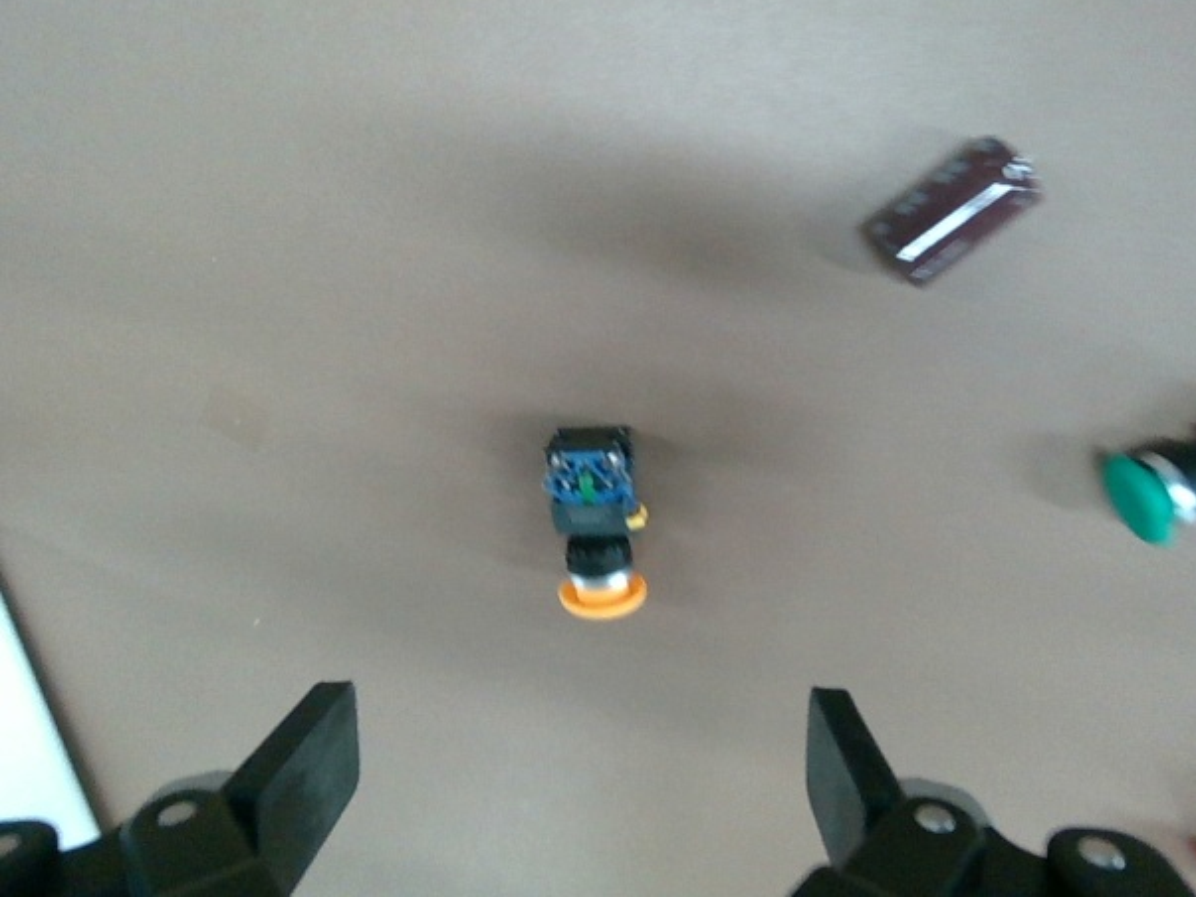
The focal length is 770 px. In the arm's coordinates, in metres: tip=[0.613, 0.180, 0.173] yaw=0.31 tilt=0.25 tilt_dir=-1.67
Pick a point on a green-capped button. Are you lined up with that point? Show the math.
Green-capped button: pixel (1163, 495)
Spot straight below the gripper: (653, 419)
Offset right in the image ≈ 0.200 m
Offset up in the image ≈ -0.016 m
Image right, in the arm's axes = (cos(yaw), sin(yaw)) = (cos(0.31), sin(0.31)) = (0.952, 0.305)
Image up, in the arm's axes = (-sin(yaw), cos(yaw)) = (-0.305, 0.952)
Move = offset right * image right + offset up * image up = 0.200 * (0.952, 0.305) + (-0.016) * (-0.305, 0.952) = (0.195, 0.046) m
Target = tip + move = (0.613, 0.180) + (0.195, 0.046) = (0.808, 0.226) m
Length of the move = sqrt(0.195^2 + 0.046^2) = 0.200 m
Lined up (within 0.02 m)? 0.200 >= 0.02, so no
